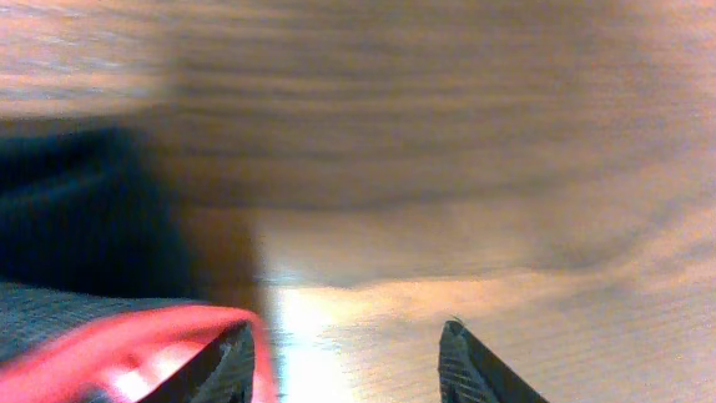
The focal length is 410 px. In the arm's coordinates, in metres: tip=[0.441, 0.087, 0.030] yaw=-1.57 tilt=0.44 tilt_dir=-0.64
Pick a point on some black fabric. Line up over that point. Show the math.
Black fabric: at (61, 225)
Spot straight below the gripper: (313, 301)
Offset right in the picture ≈ -0.071 m
Offset up in the picture ≈ 0.028 m
Picture right, in the arm's axes = (cos(yaw), sin(yaw)) = (cos(-1.57), sin(-1.57)) = (0.001, -1.000)
Picture up, in the arm's axes = (-sin(yaw), cos(yaw)) = (1.000, 0.001)
Move = offset right * picture right + offset up * picture up = -0.071 * (0.001, -1.000) + 0.028 * (1.000, 0.001) = (0.028, 0.071) m
New position = tip + move = (0.441, 0.087) + (0.028, 0.071) = (0.469, 0.158) m
Distance to move = sqrt(0.028^2 + 0.071^2) = 0.076 m
Lined up to begin with (within 0.02 m)? 0.076 >= 0.02, so no
